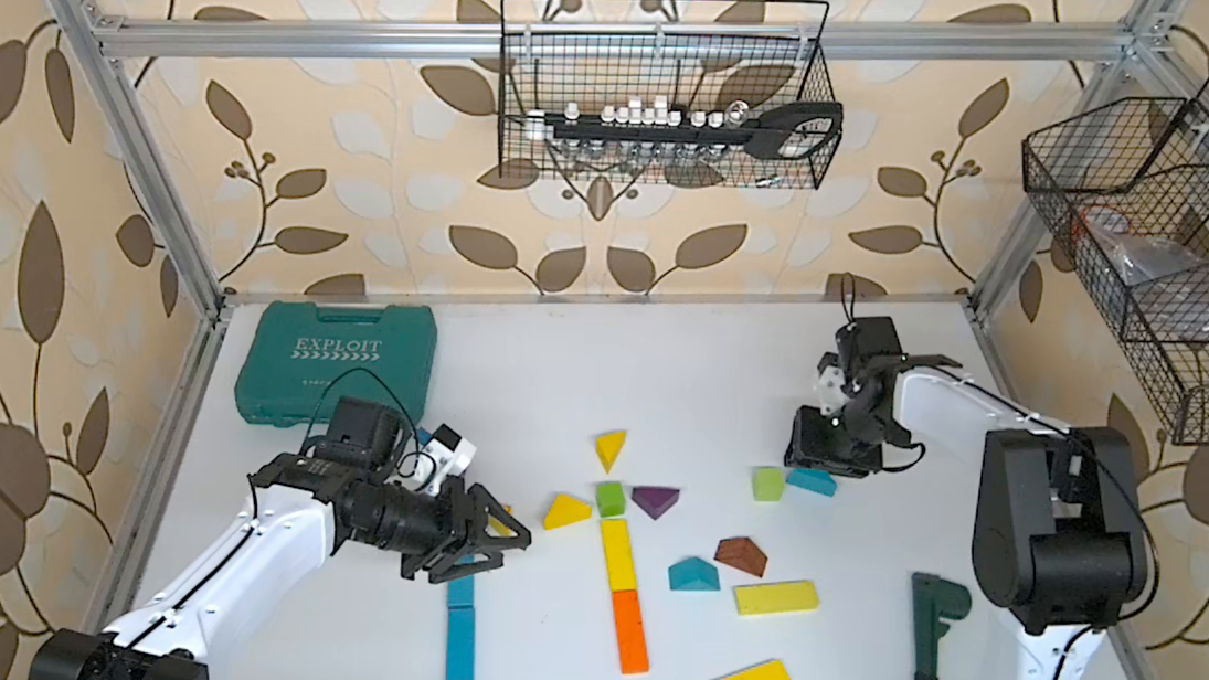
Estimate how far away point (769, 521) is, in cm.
101.8
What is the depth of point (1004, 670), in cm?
59.9
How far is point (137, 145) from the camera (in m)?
1.037
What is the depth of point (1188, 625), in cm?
87.8
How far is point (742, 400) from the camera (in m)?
1.092
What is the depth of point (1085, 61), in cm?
96.3
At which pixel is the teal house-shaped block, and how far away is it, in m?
(693, 575), 0.930 m
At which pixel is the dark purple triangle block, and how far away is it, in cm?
(657, 500), 98.8 cm
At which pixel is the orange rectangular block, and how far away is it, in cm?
(629, 620), 90.5 cm
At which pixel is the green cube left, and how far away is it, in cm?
(612, 496), 100.6 cm
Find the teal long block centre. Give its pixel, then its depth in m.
(459, 615), 0.912 m
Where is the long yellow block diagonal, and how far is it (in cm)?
(616, 533), 98.9 cm
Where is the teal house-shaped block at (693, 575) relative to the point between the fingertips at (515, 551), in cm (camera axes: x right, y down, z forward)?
20.0, 5.3, 12.1
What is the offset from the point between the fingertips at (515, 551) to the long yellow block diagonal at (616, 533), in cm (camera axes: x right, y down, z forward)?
11.7, 1.6, 18.0
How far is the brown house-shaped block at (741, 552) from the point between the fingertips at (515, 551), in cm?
29.7
